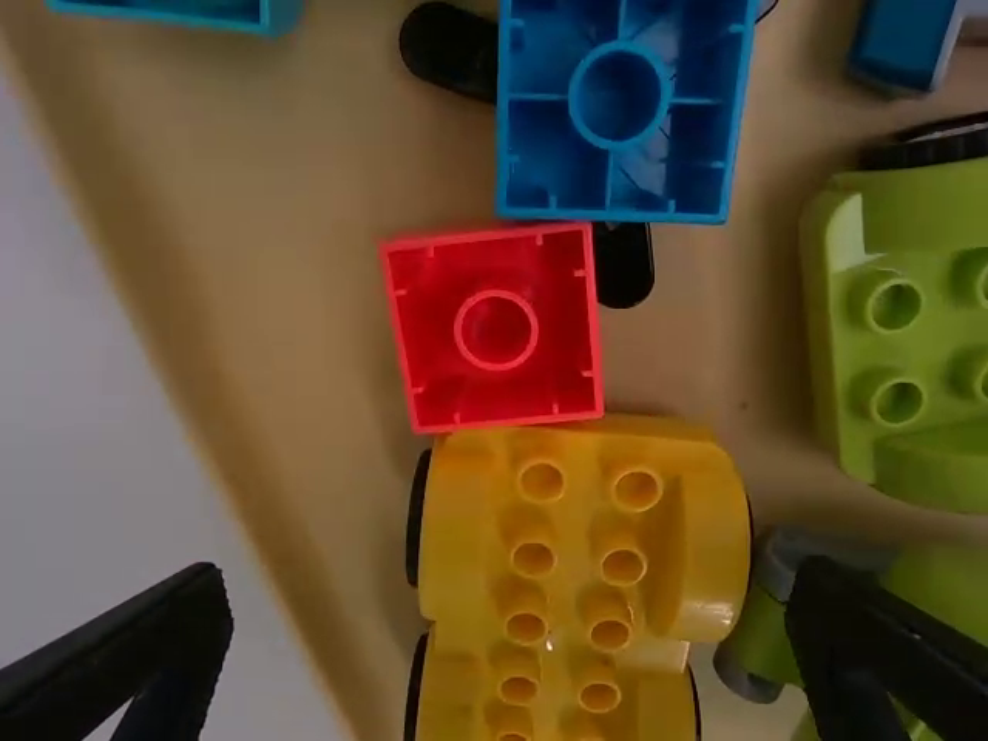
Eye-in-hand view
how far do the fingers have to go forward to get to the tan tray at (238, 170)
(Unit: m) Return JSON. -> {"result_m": 0.048}
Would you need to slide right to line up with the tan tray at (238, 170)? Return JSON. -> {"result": false}
